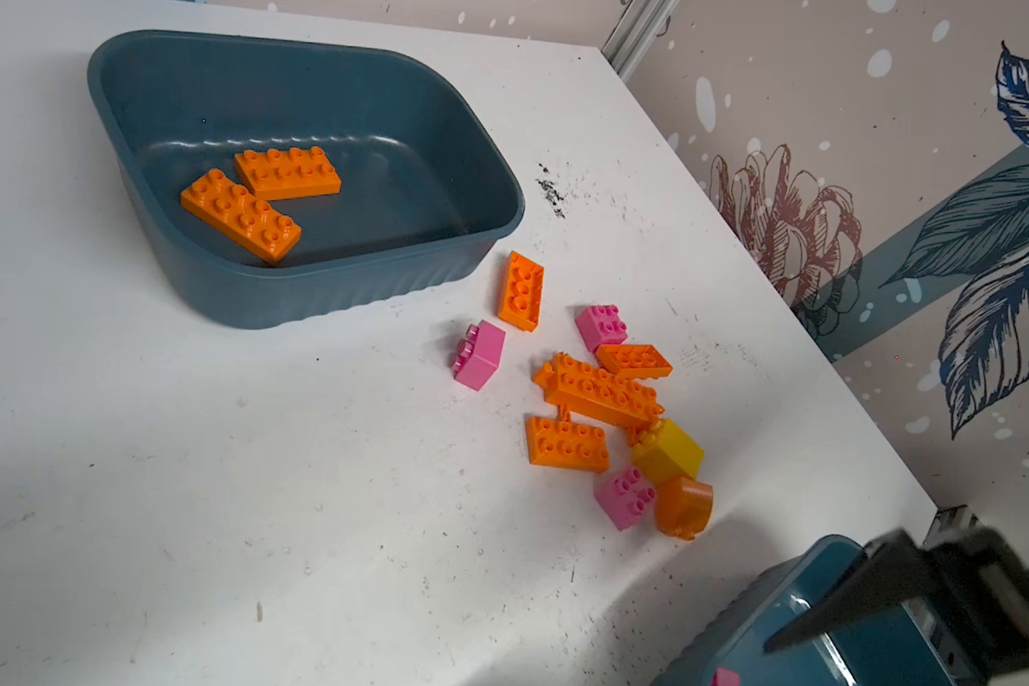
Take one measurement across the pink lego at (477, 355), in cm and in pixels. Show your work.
Physical span ≈ 4.2 cm
Edge pixels: (464, 384), (492, 324)
Span in the image = √((492 - 464)² + (384 - 324)²) = 66 px
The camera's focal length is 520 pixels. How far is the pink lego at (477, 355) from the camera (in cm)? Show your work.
Distance = focal length × physical span / span in the image = 520 × 4.2 / 66 = 33.1 cm
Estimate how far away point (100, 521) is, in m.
0.239
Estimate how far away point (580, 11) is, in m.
0.674
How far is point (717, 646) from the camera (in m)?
0.292
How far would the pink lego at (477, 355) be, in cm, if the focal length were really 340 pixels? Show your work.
Distance = focal length × physical span / span in the image = 340 × 4.2 / 66 = 21.6 cm
